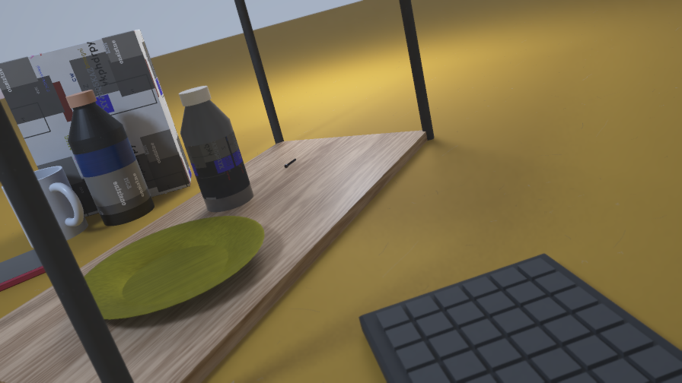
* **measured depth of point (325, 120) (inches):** 35.0
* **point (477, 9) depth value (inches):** 80.5
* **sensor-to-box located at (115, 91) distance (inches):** 25.7
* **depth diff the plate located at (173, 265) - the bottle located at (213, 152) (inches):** -3.3
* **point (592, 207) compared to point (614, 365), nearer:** point (614, 365)
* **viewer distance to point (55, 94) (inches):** 25.1
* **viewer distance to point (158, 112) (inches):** 26.4
